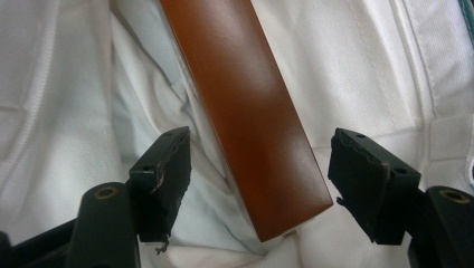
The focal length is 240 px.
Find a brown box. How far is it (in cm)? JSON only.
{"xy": [252, 112], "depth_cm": 13.5}
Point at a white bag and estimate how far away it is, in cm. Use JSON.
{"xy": [62, 112], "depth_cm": 13.3}
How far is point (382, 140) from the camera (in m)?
0.169
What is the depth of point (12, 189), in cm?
11.2
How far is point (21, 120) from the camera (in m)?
0.099
